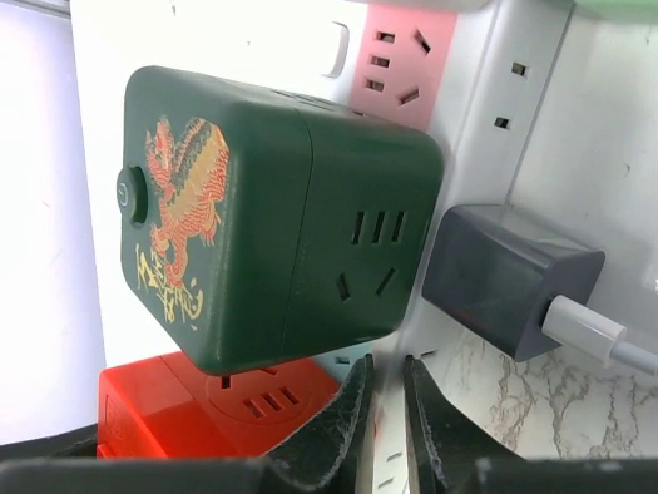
**Question:** Is there more horizontal room between the dark grey charger at x=501, y=281 and the right edge of the photo than between it and the left edge?
**Answer:** no

**Question:** If this photo were mirrored left-to-right, would the dark grey charger at x=501, y=281 then appear to the right of the dark green cube plug at x=270, y=225?
**Answer:** no

